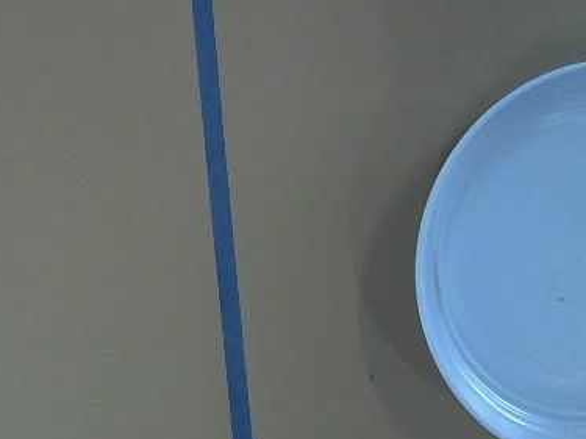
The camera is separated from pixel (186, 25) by 13.8 in.
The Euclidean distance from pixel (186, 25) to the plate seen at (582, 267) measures 9.3 in.
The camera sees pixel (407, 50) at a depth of 14.6 in.
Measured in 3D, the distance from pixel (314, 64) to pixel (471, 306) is 5.7 in.
